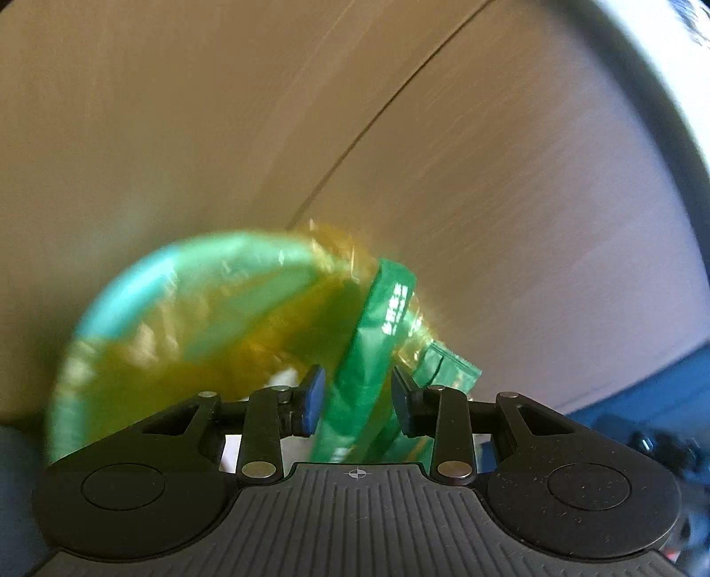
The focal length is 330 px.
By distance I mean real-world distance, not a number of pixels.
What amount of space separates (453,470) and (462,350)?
26.2 centimetres

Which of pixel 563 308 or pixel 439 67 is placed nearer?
pixel 439 67

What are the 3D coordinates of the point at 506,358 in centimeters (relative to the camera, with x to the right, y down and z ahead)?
(14.3, 6.4, 29.5)

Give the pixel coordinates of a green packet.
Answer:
(368,355)

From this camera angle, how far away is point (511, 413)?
0.257 feet

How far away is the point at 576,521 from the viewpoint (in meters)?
0.039

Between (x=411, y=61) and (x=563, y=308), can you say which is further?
(x=563, y=308)

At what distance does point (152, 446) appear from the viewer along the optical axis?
60 millimetres

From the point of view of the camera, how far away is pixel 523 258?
0.235m

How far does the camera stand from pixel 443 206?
235 mm

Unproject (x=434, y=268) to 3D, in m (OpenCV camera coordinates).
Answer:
(0.062, -0.020, 0.268)

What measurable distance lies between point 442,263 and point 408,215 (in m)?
0.049

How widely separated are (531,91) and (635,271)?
0.536 ft

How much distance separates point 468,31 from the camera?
6.07 inches

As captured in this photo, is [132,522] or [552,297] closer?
[132,522]

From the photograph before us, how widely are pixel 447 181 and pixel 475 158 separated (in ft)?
0.090

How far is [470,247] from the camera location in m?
0.246

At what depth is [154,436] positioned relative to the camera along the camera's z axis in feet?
0.210
